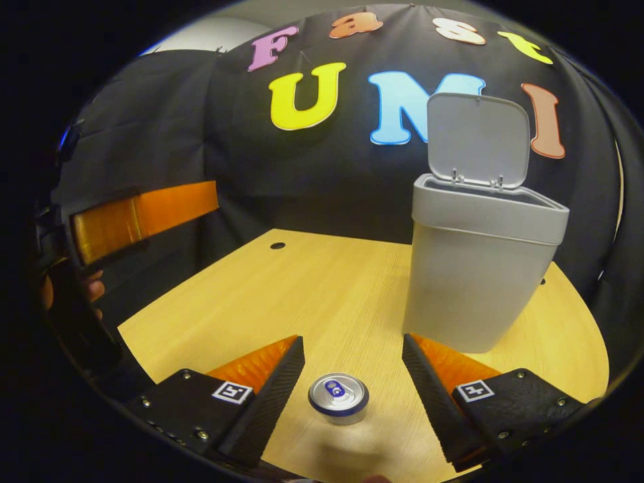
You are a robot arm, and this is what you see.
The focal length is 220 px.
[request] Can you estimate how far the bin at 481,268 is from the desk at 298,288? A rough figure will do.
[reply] 375 millimetres
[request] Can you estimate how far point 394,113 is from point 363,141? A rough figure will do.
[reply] 135 millimetres
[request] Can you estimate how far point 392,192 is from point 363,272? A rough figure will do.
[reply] 284 millimetres
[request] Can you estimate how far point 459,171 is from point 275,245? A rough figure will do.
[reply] 586 millimetres
